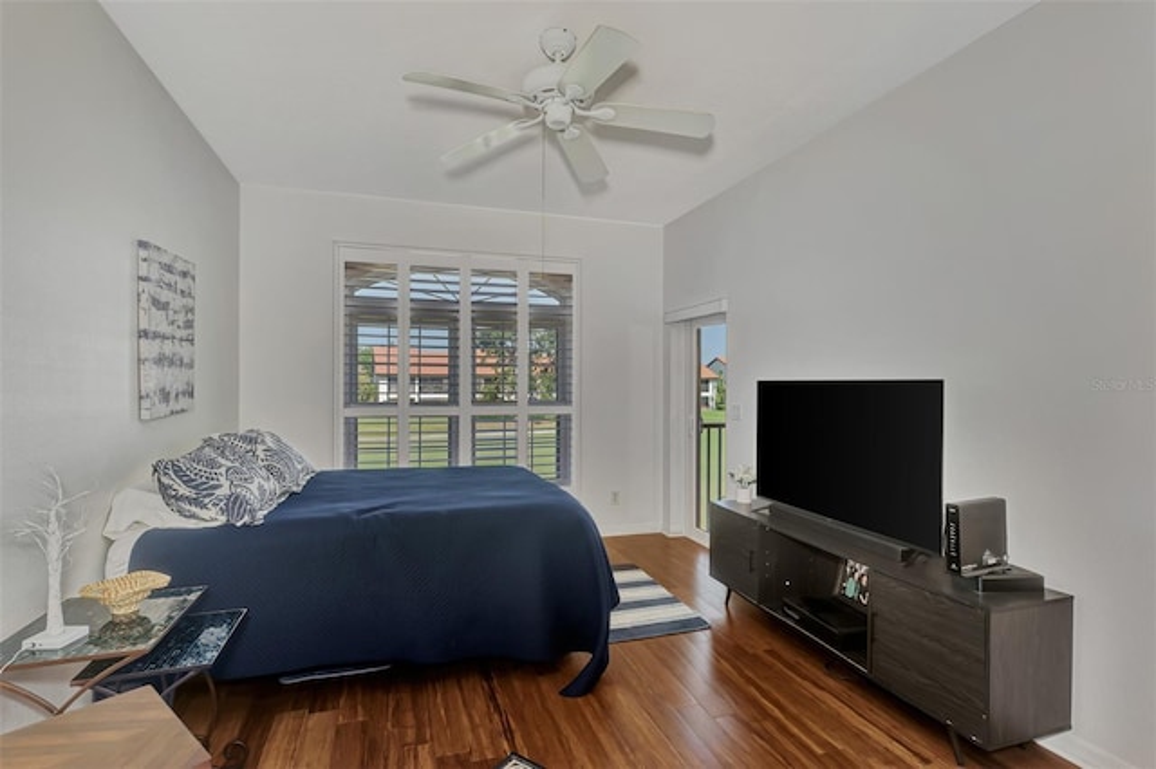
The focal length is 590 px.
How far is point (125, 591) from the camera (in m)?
1.713
